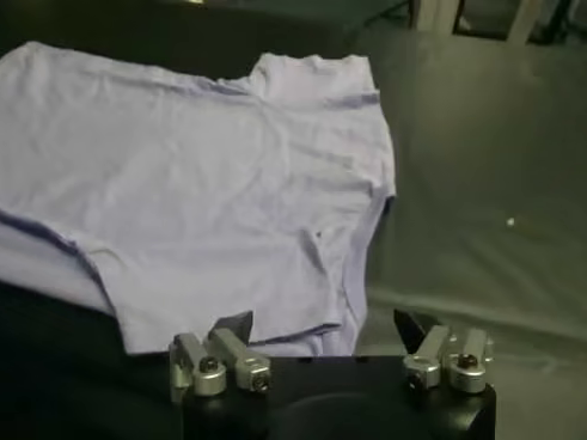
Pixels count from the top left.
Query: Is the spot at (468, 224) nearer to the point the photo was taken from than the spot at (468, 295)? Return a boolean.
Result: false
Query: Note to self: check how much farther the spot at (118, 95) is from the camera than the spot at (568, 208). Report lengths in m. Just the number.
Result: 0.082
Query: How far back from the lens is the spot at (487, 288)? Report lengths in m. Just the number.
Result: 0.363
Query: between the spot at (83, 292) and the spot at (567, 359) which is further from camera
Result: spot at (83, 292)
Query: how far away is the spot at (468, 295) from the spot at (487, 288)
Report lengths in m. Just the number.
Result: 0.022
